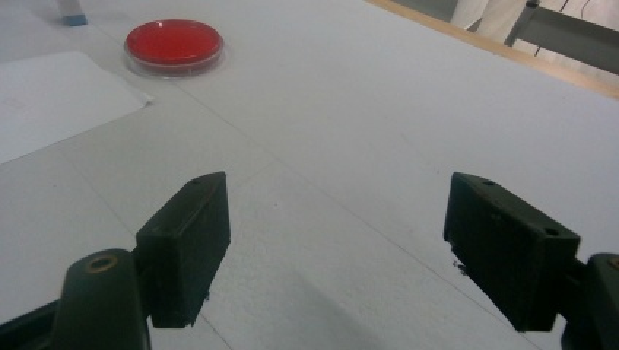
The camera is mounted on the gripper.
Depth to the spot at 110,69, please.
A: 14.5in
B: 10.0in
B
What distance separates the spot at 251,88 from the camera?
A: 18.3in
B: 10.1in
B
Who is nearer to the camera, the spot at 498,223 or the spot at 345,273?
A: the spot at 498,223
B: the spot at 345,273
A
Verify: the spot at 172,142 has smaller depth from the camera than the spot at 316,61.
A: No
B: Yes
B
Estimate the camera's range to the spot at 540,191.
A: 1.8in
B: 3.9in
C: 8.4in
C
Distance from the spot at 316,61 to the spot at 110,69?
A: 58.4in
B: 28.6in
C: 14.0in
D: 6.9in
D
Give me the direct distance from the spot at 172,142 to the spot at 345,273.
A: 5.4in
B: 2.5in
A
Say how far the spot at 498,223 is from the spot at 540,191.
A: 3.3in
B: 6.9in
B
